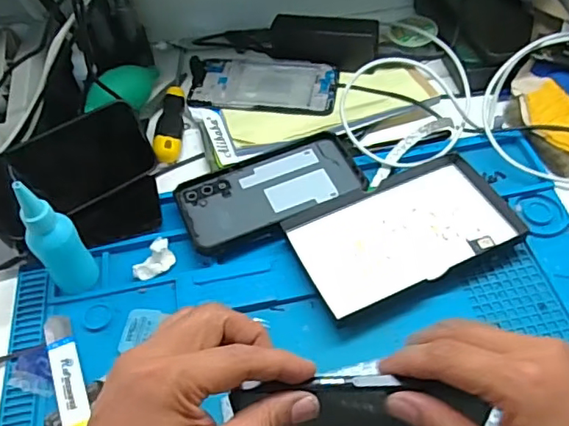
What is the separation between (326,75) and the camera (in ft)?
1.956

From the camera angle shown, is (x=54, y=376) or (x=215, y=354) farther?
(x=54, y=376)

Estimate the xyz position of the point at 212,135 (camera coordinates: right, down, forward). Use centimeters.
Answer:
(-7.3, -7.9, 56.0)

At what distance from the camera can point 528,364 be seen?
269mm

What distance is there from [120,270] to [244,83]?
247 millimetres

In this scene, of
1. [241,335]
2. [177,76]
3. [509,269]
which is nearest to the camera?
[241,335]

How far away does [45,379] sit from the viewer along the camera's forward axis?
41.8cm

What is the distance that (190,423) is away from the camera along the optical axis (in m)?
0.271

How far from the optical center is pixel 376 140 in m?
0.557

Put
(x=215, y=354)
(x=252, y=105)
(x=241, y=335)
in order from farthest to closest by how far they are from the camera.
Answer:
(x=252, y=105), (x=241, y=335), (x=215, y=354)

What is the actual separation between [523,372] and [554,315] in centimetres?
18.7

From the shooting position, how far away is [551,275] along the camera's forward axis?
1.480ft

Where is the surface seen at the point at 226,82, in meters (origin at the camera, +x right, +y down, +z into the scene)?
(-0.064, -0.142, 0.602)

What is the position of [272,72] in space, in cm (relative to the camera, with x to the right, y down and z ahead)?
(-1.3, -15.5, 60.8)

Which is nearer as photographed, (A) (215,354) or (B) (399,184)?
(A) (215,354)

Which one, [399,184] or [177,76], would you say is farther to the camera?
[177,76]

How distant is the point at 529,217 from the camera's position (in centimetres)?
48.6

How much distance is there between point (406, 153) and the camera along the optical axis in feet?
1.738

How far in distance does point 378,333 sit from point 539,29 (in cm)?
40.2

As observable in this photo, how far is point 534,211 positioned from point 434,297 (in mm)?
129

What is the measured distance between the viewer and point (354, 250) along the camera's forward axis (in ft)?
1.524

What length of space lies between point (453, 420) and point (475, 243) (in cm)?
19.7

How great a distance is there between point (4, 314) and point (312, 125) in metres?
0.328
